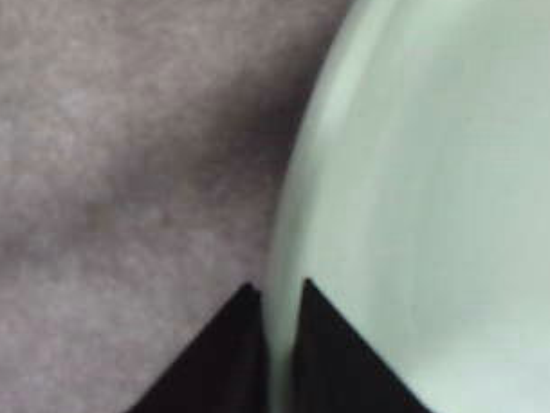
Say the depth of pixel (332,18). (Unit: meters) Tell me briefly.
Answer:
The depth of pixel (332,18) is 0.148 meters.
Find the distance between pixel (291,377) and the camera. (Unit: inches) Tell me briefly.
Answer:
In this image, the depth of pixel (291,377) is roughly 4.3 inches.
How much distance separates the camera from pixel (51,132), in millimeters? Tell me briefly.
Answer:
Pixel (51,132) appears at a camera distance of 146 millimeters.
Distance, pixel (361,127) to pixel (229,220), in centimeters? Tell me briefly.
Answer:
As the crow flies, pixel (361,127) to pixel (229,220) is 4.0 centimeters.
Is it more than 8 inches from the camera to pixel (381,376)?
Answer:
No.
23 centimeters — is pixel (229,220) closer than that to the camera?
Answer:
Yes.
